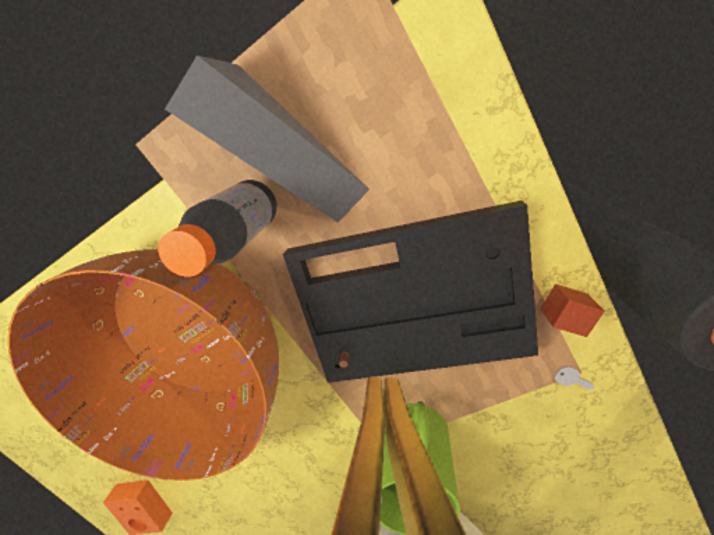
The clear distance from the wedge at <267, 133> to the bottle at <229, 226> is 0.7 inches.
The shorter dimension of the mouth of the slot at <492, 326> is 0.6 inches.
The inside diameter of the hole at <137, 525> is 1.1 inches.
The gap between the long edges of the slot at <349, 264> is 1.0 inches.
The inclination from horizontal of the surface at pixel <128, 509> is 0 degrees.
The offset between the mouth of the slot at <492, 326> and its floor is 0.2 inches.
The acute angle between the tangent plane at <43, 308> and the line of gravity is 5 degrees.
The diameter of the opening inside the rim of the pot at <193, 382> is 8.6 inches.
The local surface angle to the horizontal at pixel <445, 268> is 0 degrees.
